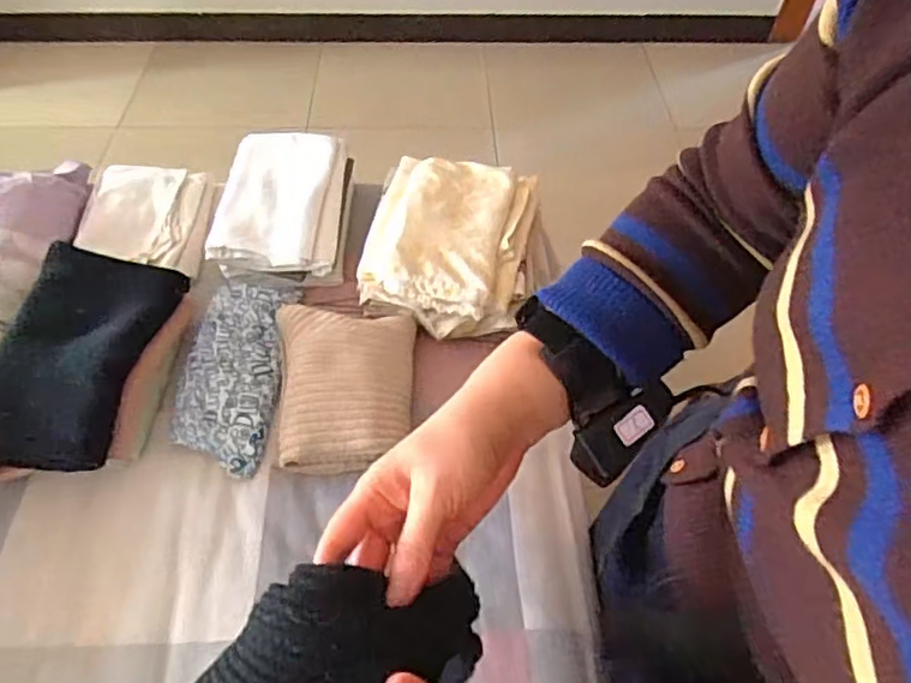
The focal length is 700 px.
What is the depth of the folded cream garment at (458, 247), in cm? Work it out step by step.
Opposite edges: (446, 159), (446, 340)
Real size ≈ 27.7 cm
Apparent size = 340 − 159 = 181 px
Depth = focal length × real size / apparent size = 700 × 27.7 / 181 = 107.1 cm
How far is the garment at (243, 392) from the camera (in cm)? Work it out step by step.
Opposite edges: (268, 285), (228, 474)
Real size ≈ 27.1 cm
Apparent size = √((268 − 228)² + (474 − 285)²) = 193 px
Depth = focal length × real size / apparent size = 700 × 27.1 / 193 = 98.3 cm
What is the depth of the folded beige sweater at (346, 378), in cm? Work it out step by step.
Opposite edges: (336, 310), (336, 475)
Real size ≈ 22.7 cm
Apparent size = 475 − 310 = 165 px
Depth = focal length × real size / apparent size = 700 × 22.7 / 165 = 96.3 cm
